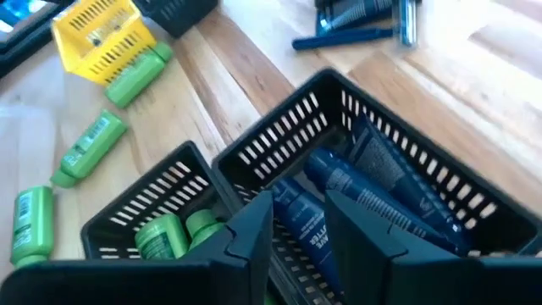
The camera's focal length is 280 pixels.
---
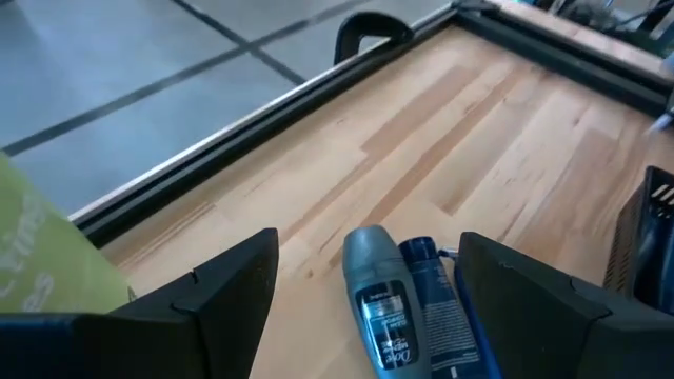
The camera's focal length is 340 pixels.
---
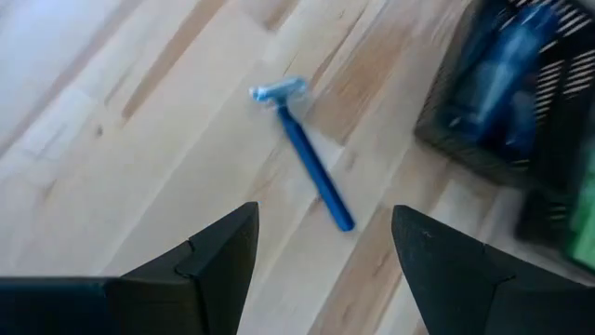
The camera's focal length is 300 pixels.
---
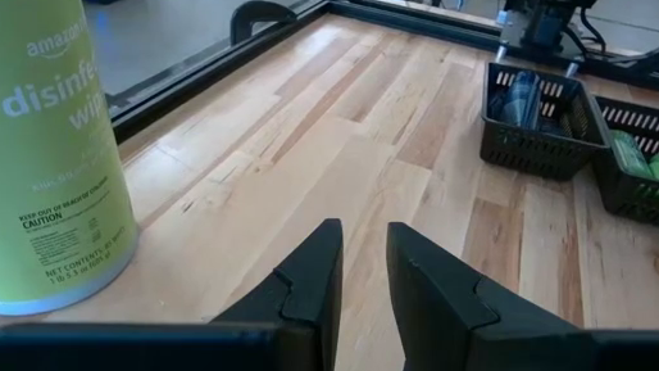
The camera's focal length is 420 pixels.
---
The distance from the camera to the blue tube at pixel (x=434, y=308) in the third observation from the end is 23.5 centimeters.
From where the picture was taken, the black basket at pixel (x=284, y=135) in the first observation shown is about 21.2 centimeters away.
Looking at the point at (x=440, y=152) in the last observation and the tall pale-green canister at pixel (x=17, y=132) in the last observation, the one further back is the point at (x=440, y=152) in the last observation.
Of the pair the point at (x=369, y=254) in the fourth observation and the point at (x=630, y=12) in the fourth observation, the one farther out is the point at (x=630, y=12) in the fourth observation.
